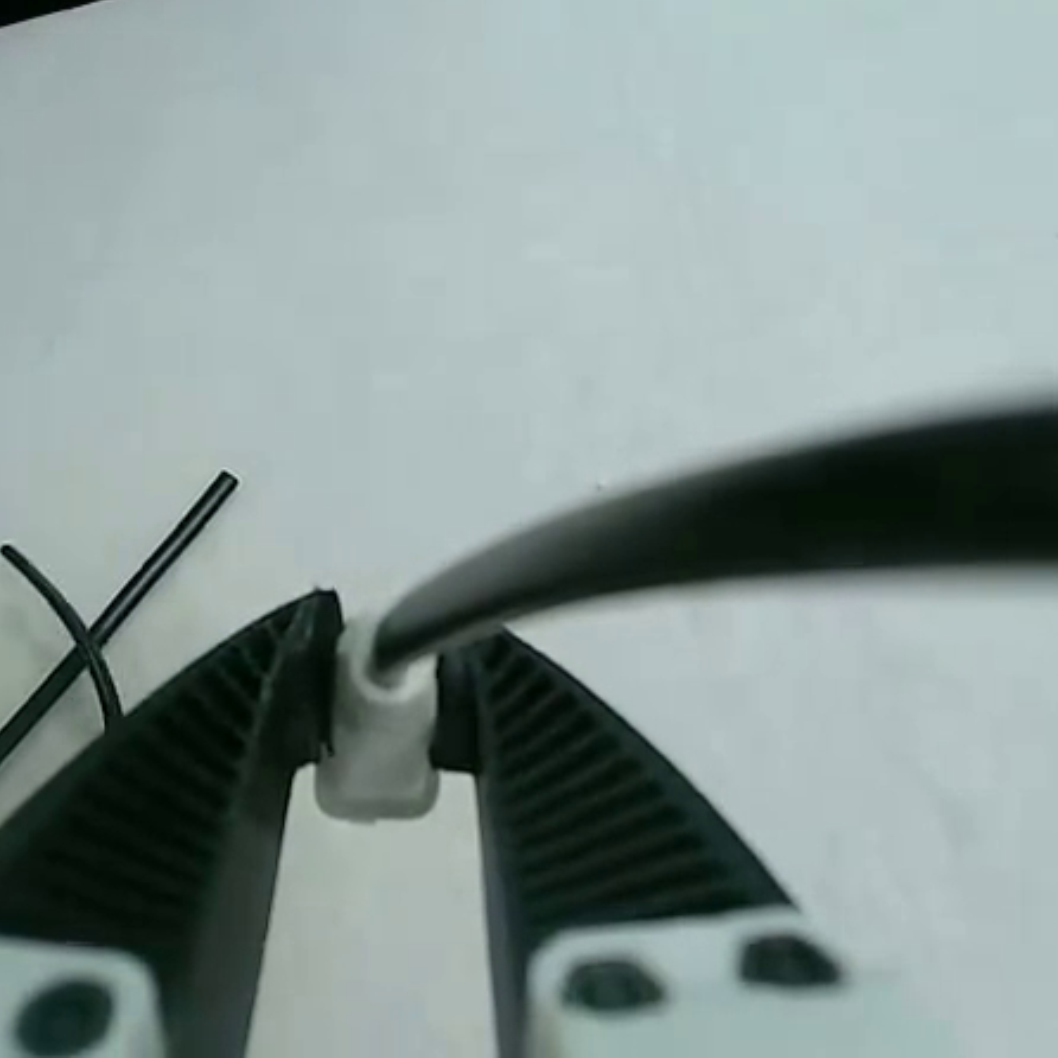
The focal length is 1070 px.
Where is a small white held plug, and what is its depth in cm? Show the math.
Pixel: (378, 750)
Edges: (333, 718), (435, 718)
Size in pixels = 435 - 333 = 102 px
Physical size: about 1.2 cm
Depth = focal length * physical size / size in pixels = 1070 * 1.2 / 102 = 12.6 cm
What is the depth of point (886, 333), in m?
0.255
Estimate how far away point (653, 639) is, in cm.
23.5
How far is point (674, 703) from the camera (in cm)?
22.8
